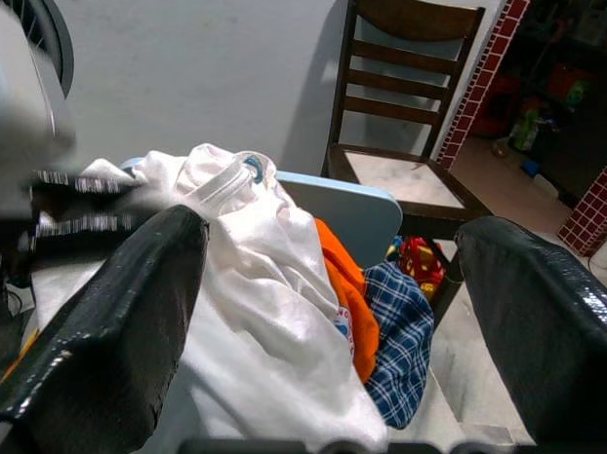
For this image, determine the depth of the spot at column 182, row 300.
8.6 cm
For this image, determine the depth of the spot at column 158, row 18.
103.2 cm
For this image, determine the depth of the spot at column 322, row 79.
118.3 cm
